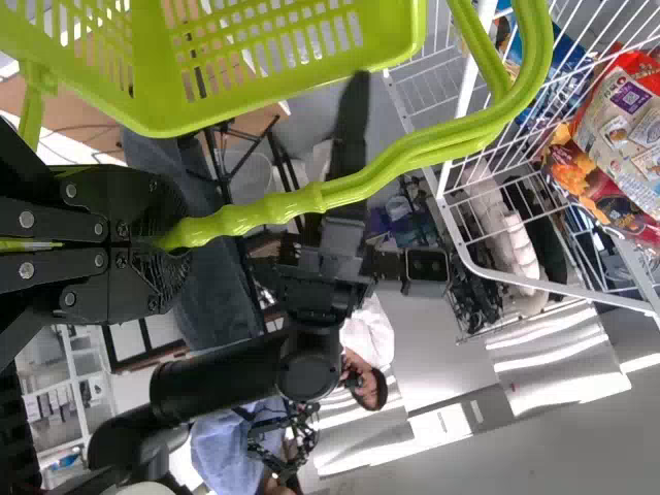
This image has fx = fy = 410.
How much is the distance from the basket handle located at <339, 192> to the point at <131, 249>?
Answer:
0.083 m
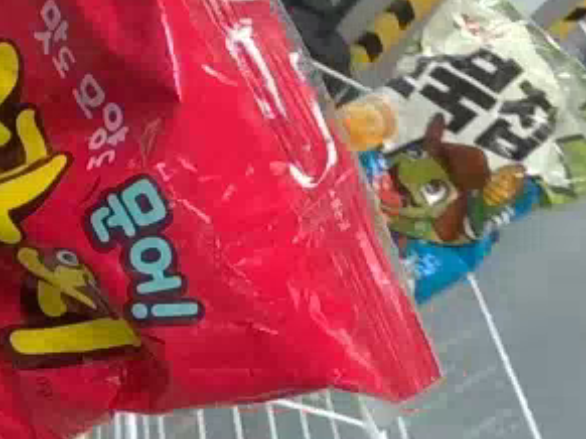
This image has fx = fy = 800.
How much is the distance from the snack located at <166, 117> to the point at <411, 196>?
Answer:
0.338 m
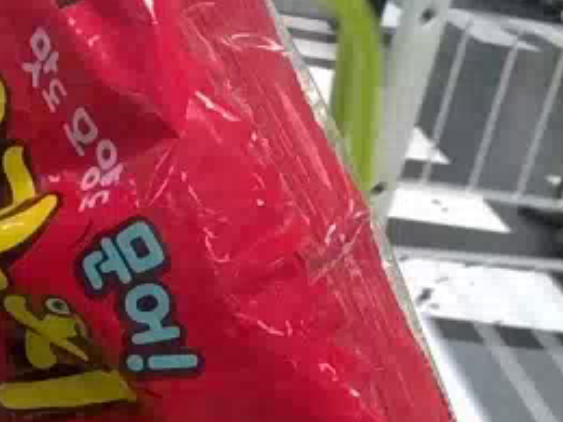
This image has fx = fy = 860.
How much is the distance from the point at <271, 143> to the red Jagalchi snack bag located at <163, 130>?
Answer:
0.016 m
